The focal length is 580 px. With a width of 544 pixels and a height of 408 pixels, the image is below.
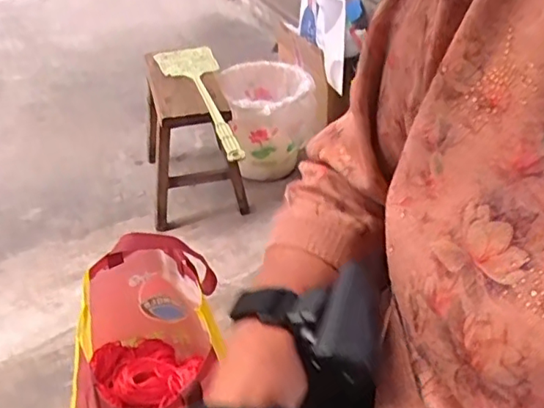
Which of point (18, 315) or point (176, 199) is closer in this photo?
point (18, 315)

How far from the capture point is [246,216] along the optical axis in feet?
4.250

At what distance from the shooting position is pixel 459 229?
25.9 cm

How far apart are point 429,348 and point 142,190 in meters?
1.096

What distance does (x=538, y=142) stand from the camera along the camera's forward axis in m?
0.226

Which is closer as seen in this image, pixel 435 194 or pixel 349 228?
pixel 435 194

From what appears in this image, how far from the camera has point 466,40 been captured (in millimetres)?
255

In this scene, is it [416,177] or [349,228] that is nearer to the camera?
[416,177]

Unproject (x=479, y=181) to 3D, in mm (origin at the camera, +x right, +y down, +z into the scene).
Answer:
(90, -10, 251)

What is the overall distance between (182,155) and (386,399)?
1.141 metres

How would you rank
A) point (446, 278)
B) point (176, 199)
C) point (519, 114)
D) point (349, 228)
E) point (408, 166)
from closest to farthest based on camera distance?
point (519, 114) < point (446, 278) < point (408, 166) < point (349, 228) < point (176, 199)

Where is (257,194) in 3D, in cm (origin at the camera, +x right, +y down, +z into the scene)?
(-3.2, -2.2, 129.3)

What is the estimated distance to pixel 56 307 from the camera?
3.557 ft

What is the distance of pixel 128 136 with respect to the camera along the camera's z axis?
1.501 m

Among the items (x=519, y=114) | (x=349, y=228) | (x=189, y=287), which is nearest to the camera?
(x=519, y=114)

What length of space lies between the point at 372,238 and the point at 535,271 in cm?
15.2

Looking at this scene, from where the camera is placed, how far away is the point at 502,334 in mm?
235

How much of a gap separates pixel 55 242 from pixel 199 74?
471 mm

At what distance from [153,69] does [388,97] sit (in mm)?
921

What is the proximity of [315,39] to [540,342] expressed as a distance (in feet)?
3.823

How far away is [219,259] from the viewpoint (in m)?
1.187

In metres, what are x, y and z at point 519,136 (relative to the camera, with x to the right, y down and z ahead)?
(0.098, -0.027, 0.231)

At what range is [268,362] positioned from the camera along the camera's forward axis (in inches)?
12.15
